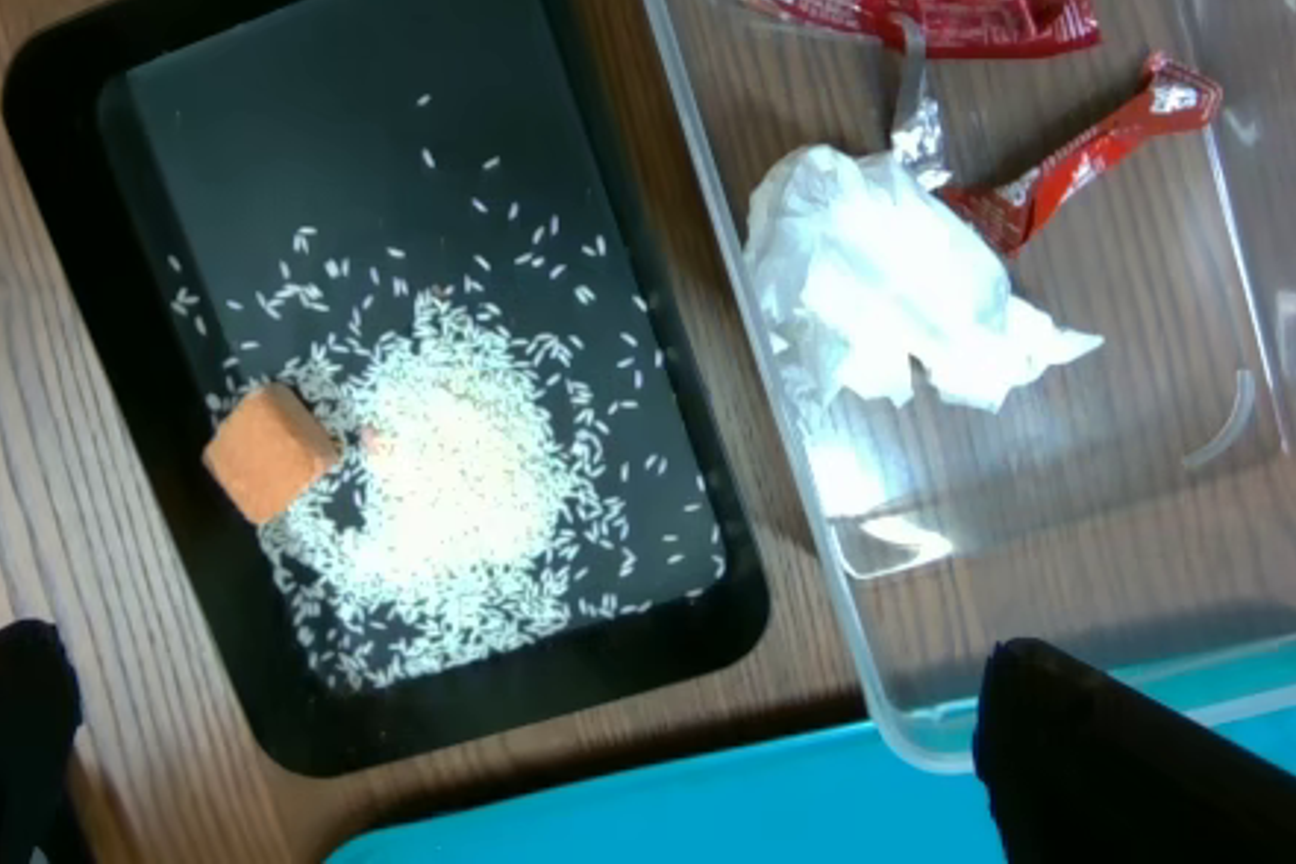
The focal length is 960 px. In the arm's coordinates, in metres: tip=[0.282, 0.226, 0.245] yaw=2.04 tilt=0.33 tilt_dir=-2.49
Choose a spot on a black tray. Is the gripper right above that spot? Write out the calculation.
Black tray: at (151, 101)
Where the gripper would land: (569, 343)
Gap right in the picture ≈ -0.151 m
Gap up in the picture ≈ 0.083 m
Picture right, in the arm's axes = (cos(yaw), sin(yaw)) = (cos(2.04), sin(2.04)) = (-0.452, 0.892)
Picture up, in the arm's axes = (-sin(yaw), cos(yaw)) = (-0.892, -0.452)
Move = gap right · picture right + gap up · picture up = -0.151 · (-0.452, 0.892) + 0.083 · (-0.892, -0.452) = (-0.006, -0.172) m
New position = tip + move = (0.282, 0.226) + (-0.006, -0.172) = (0.276, 0.054) m
Distance to move = √((-0.006)² + (-0.172)²) = 0.172 m
Lined up (within 0.02 m)? 0.172 ≥ 0.02, so no
